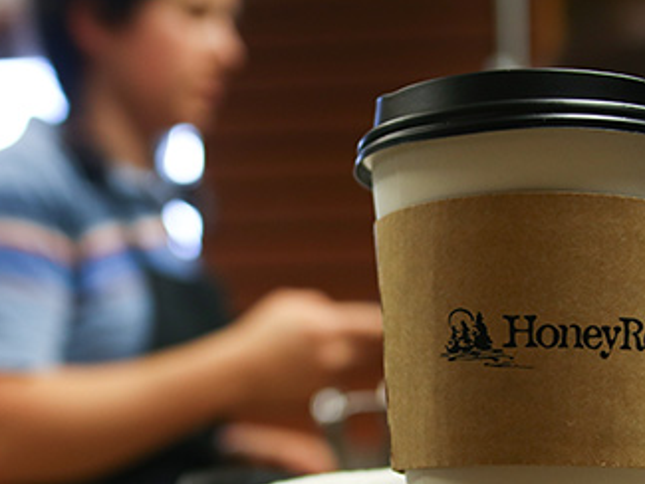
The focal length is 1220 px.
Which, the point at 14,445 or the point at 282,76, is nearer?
the point at 14,445

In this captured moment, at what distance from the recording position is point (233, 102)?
2827 mm

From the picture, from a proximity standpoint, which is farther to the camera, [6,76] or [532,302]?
[6,76]

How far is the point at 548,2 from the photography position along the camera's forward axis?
292 cm

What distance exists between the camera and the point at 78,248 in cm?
134

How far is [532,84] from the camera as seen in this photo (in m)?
0.40

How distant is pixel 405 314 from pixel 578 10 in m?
2.94

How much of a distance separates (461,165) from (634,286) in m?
0.07

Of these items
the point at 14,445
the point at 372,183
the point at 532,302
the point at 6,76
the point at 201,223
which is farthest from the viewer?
the point at 6,76

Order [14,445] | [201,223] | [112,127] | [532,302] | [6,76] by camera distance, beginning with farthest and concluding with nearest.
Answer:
[6,76] → [201,223] → [112,127] → [14,445] → [532,302]

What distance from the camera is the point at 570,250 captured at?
0.39 meters

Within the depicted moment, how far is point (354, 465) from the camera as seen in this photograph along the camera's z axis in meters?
1.12

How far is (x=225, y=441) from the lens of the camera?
5.00 ft

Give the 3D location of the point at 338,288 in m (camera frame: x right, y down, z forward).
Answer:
(0.03, 0.10, 2.66)

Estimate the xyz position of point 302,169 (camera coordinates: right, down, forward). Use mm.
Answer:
(-45, -163, 2759)

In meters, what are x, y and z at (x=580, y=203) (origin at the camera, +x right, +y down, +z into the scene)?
(0.08, -0.01, 0.40)

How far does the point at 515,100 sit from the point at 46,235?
954 mm

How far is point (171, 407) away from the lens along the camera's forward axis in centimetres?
127

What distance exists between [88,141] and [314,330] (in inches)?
14.8

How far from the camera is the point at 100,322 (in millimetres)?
1336

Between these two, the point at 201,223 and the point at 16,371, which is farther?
the point at 201,223

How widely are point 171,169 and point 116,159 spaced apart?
4.33 ft

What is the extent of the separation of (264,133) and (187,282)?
134 centimetres
